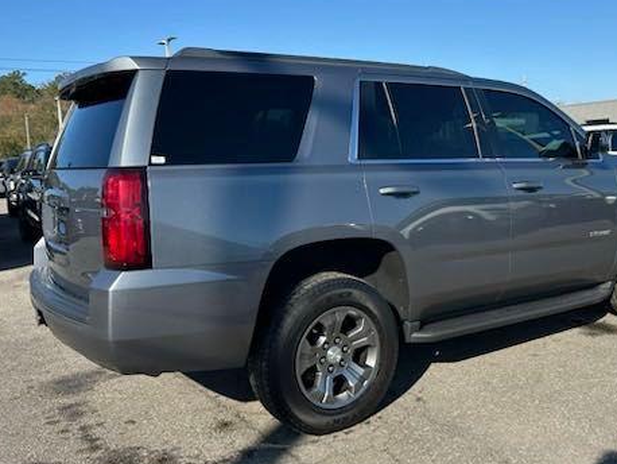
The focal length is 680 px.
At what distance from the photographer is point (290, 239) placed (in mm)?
3528

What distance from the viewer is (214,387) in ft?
14.9

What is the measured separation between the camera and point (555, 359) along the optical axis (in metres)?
4.75

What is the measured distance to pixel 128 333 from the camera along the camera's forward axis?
3.27 meters

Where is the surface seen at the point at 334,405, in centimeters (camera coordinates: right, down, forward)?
(15, 95, 377)

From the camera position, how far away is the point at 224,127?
3.55 m

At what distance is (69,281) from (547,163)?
3222 mm

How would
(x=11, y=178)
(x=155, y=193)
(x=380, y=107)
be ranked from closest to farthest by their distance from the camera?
(x=155, y=193) → (x=380, y=107) → (x=11, y=178)

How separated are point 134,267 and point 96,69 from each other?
116 cm

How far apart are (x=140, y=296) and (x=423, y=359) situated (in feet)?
7.88

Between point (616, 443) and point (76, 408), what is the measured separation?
10.3 ft

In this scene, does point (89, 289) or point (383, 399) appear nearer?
point (89, 289)

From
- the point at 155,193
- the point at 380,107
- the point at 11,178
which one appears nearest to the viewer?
the point at 155,193

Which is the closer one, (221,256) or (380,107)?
(221,256)

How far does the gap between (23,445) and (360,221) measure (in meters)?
2.18

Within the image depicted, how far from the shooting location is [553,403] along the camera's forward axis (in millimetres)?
3977

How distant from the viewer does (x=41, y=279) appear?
4334mm

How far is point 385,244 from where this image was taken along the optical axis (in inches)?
155

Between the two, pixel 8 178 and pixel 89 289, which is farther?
pixel 8 178

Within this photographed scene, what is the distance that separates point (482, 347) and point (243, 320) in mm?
2345

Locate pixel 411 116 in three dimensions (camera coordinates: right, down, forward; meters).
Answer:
(0.65, -0.72, 4.24)

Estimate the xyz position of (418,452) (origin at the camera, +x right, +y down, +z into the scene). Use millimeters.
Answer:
(562, 1125, 3485)

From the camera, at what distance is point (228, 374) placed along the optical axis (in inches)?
189
